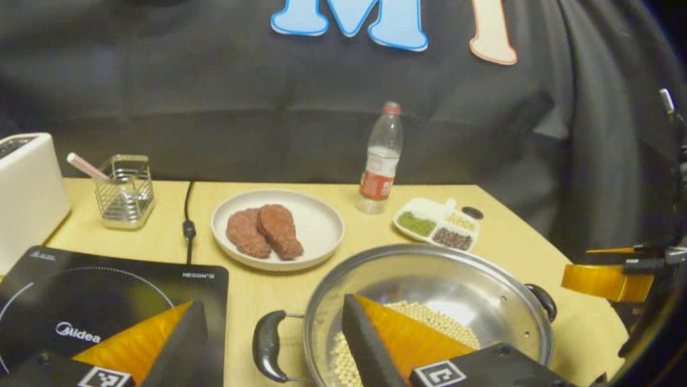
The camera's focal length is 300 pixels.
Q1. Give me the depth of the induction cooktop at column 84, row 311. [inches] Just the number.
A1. 7

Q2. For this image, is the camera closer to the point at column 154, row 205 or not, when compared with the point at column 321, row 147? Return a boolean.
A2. True

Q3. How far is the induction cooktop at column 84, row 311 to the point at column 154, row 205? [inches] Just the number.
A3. 13

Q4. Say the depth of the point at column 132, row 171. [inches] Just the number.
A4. 16

